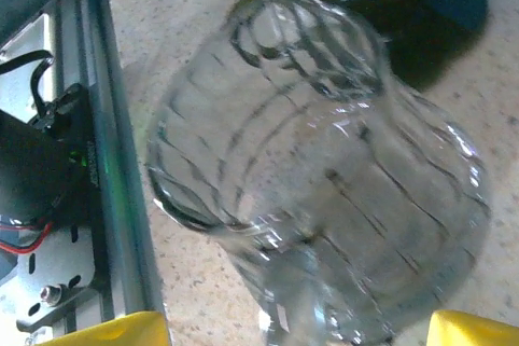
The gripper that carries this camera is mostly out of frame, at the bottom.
Question: For alignment with the aluminium rail at (116, 225), is a rightward move of the end effector required? (Y/N)
Answer: N

Question: What is the remaining forward travel for the fingers to reach the aluminium rail at (116, 225)? No need to be exact. Don't use digits.
Answer: Six inches

